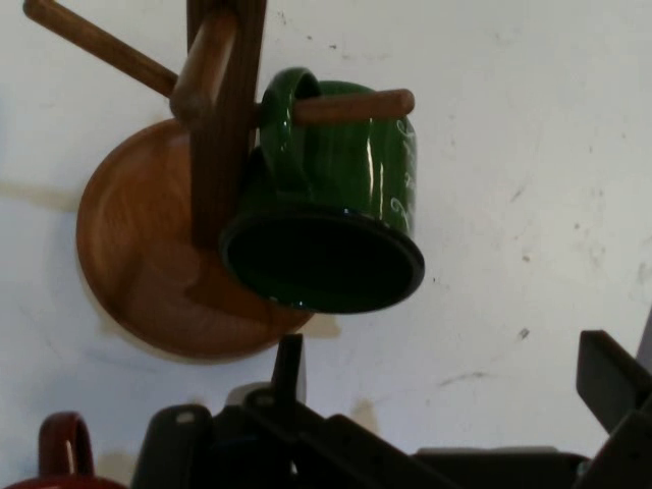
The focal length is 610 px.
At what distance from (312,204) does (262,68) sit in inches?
8.68

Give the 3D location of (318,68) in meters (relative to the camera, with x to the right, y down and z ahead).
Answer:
(-0.006, -0.123, 0.433)

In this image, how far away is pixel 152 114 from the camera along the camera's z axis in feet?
1.301

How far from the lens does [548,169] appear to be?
0.432 meters

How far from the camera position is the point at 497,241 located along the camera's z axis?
402 mm

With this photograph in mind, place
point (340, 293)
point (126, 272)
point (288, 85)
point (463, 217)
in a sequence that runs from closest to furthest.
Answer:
point (288, 85), point (340, 293), point (126, 272), point (463, 217)

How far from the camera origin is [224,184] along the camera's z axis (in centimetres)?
26.8

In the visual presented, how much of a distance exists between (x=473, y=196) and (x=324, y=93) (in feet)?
0.593

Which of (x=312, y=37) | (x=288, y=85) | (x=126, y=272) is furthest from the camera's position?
(x=312, y=37)

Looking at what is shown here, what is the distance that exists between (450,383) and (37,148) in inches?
11.15

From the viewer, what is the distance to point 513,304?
0.387 meters

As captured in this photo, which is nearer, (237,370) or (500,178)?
(237,370)

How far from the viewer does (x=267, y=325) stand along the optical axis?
0.341 meters

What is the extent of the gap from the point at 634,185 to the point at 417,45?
0.605ft

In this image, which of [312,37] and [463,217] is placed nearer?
[463,217]

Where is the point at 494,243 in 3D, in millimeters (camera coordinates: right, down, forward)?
(109, 0, 401)

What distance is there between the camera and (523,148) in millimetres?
435

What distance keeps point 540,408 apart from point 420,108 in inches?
8.38

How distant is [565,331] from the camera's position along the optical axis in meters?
0.386

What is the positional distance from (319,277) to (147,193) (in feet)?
0.394

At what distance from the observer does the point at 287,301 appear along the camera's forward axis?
0.301 m

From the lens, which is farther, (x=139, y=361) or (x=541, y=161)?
(x=541, y=161)

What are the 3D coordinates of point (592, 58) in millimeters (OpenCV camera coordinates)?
(205, -143, 479)
